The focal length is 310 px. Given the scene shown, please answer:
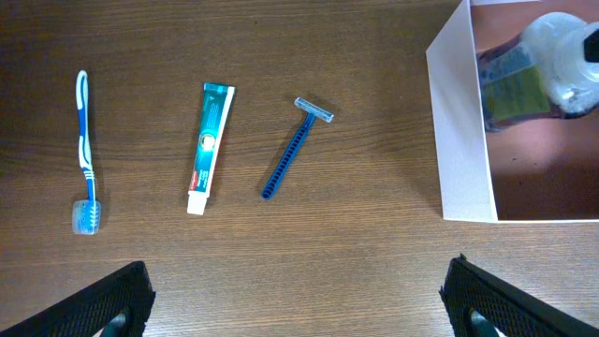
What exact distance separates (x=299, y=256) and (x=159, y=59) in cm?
28.0

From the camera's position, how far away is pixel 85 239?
33.0 centimetres

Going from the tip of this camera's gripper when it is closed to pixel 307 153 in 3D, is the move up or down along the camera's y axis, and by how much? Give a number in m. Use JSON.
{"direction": "up", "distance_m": 0.050}

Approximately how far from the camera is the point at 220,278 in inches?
12.51

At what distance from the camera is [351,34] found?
35.2cm

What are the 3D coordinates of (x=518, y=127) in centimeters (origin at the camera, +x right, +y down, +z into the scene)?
(23.6, -4.5, 32.6)

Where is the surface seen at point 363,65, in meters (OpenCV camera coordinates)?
(0.073, -0.117, 0.346)

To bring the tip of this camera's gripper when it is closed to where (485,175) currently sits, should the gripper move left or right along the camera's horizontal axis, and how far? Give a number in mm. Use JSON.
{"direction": "right", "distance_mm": 144}

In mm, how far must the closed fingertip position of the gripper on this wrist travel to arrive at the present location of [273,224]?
231

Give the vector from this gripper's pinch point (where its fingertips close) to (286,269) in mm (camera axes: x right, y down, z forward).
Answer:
(-12, 70, 221)

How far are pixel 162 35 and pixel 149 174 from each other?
0.555 ft

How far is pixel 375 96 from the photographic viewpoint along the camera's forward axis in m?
0.34

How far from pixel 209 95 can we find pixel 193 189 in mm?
106

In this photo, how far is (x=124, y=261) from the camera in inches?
12.78

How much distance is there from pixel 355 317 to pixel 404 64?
28.0cm

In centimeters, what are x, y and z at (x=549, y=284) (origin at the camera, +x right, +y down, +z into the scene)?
(25.2, 11.6, 30.3)

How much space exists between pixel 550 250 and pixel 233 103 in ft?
1.21

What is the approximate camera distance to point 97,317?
0.232ft

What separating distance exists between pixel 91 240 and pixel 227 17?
0.30m

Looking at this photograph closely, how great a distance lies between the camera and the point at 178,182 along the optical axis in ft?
1.10

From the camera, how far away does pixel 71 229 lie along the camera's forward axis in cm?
33.2

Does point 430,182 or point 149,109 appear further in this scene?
point 149,109

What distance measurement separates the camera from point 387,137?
33.2 cm

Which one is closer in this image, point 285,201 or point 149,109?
point 285,201
